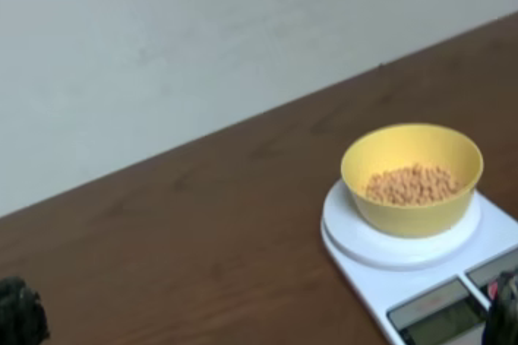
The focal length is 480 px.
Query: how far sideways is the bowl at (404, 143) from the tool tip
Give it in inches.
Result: 5.2 inches to the right
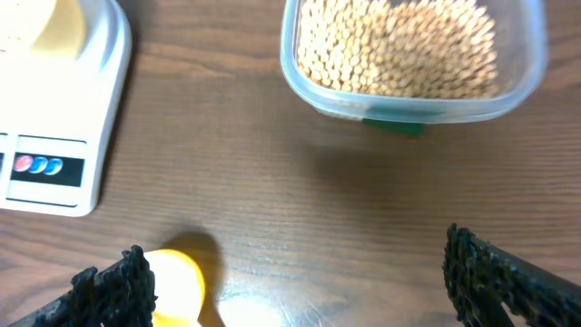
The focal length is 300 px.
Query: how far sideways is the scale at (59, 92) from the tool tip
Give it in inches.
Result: 7.5 inches to the left
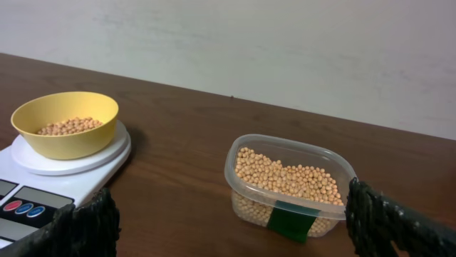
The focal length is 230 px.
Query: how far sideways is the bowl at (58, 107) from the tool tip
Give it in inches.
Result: 9.7 inches to the left
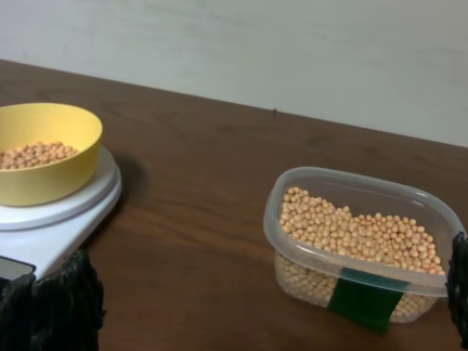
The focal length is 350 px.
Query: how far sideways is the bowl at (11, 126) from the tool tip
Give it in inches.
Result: 9.7 inches to the left
